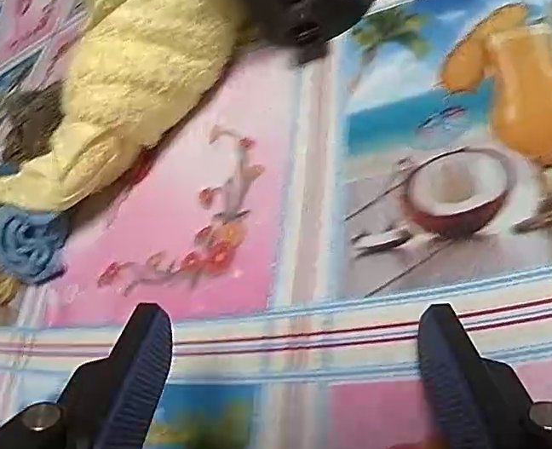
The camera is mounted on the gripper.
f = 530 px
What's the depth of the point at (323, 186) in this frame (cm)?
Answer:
Its depth is about 17.1 cm.
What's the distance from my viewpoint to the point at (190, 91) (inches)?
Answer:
8.5 in from the camera.
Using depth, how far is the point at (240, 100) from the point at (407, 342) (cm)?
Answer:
It comes to 13.1 cm.
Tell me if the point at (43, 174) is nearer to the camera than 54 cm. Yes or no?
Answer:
Yes.
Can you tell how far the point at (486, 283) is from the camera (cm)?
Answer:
It's 12.5 cm away.
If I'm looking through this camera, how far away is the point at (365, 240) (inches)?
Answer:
The point at (365, 240) sits about 6.0 in away.
